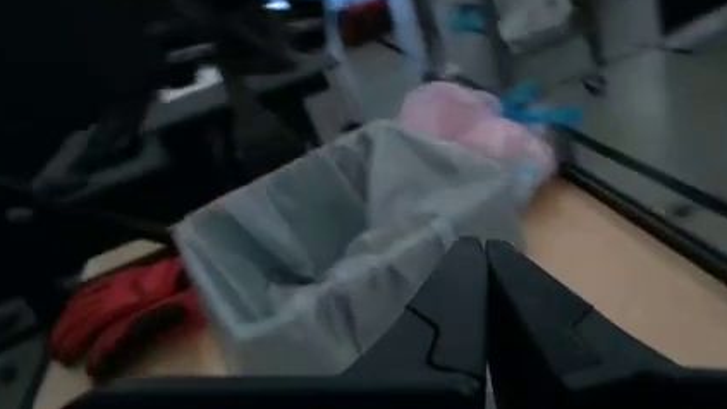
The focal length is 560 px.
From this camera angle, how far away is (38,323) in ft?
2.979

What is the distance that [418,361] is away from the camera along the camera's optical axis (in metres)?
0.062

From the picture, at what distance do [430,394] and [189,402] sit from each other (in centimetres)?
1.5

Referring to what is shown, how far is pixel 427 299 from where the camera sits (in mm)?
77

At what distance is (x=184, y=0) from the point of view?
1.902 ft

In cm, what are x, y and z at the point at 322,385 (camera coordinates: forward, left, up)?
(3.8, 0.3, -1.2)

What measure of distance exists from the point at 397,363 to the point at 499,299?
25mm

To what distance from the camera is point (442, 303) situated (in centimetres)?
7.7

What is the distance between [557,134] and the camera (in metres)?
0.800

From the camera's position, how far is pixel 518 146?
759 mm

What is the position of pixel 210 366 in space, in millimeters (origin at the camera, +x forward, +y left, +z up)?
(697, 180, -193)

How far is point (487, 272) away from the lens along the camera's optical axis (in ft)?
0.288

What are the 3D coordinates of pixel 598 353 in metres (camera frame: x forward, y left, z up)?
(0.061, -0.026, -0.017)

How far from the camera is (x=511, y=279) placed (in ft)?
0.274
